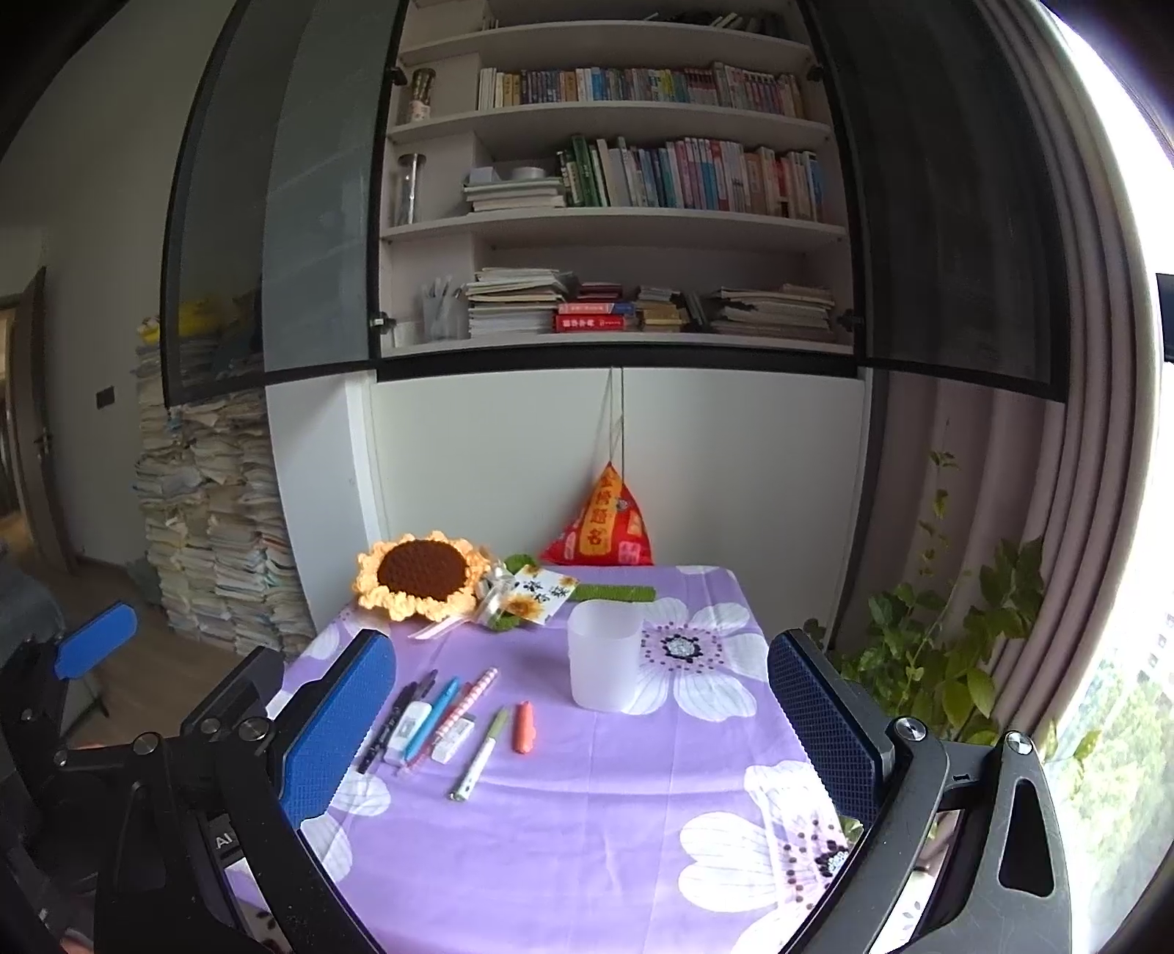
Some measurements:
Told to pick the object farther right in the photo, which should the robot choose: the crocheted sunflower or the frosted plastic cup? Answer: the frosted plastic cup
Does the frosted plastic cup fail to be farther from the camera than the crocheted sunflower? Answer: yes
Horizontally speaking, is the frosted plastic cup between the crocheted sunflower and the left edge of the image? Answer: no
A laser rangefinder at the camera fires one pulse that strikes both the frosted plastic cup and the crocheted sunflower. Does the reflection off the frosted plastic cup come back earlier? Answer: yes
